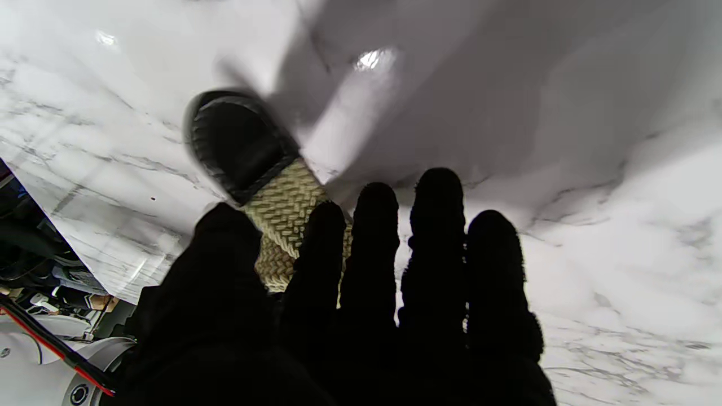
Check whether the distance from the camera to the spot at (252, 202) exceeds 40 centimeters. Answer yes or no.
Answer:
No.
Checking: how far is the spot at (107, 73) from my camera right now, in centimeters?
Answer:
12.4 centimeters.
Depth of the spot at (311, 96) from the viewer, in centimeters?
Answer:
10.6 centimeters.
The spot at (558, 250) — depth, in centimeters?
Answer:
13.6 centimeters.
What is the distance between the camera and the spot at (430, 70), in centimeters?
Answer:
8.7 centimeters.
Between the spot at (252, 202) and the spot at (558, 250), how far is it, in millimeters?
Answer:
144 millimeters.
